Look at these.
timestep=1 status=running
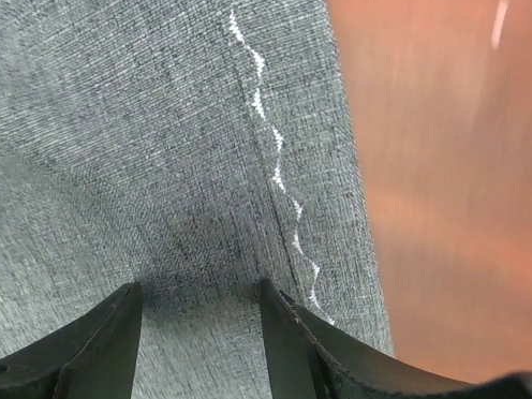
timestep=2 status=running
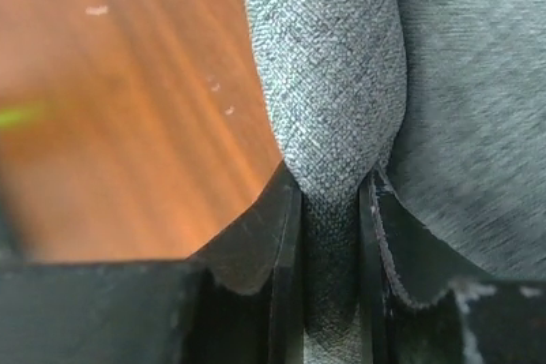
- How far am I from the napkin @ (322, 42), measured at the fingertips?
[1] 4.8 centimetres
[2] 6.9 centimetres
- 1
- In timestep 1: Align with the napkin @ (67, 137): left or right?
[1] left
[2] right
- 1
